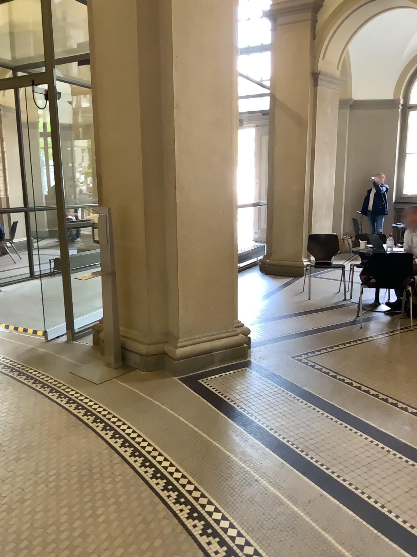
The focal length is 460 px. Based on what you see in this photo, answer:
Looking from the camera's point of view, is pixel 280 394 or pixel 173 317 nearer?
pixel 280 394

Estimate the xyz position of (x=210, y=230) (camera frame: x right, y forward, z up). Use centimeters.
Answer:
(1, 377, 38)

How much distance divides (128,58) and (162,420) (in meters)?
2.69

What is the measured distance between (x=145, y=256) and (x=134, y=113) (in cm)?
113

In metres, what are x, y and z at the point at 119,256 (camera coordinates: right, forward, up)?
(-0.77, 3.95, 0.17)

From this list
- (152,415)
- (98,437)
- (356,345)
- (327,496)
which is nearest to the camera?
(327,496)

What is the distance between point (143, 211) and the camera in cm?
376

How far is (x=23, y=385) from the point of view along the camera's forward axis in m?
3.59

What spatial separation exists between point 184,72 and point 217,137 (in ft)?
1.74

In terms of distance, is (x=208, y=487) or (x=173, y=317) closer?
(x=208, y=487)

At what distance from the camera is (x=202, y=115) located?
140 inches

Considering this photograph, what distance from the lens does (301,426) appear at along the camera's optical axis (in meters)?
2.94

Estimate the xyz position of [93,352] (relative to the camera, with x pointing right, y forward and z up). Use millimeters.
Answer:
(-1072, 4273, -698)

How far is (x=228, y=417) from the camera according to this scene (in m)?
3.05

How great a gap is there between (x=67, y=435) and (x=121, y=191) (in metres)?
1.94

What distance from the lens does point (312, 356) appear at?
412 cm

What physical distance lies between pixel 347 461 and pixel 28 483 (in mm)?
1717

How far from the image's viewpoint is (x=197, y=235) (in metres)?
3.72

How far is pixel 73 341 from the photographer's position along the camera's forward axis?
4570 mm

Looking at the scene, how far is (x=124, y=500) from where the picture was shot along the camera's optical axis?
7.44ft

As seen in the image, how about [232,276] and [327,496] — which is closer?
[327,496]

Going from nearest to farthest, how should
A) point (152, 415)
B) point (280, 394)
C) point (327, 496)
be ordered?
1. point (327, 496)
2. point (152, 415)
3. point (280, 394)

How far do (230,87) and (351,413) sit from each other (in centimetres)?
258
